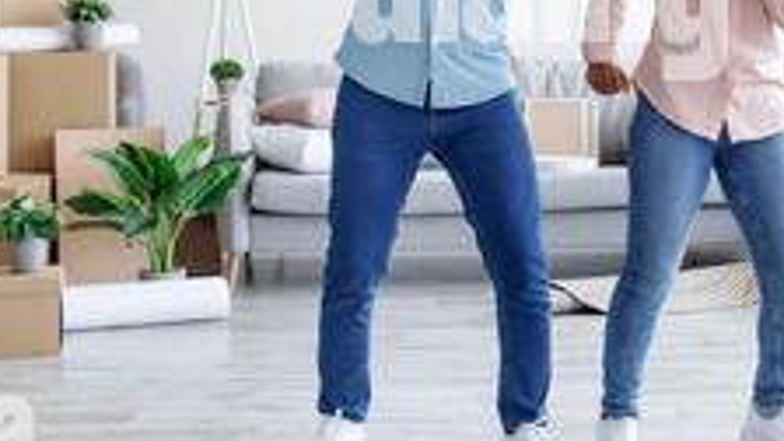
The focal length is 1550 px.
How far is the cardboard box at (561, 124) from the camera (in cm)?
527.3
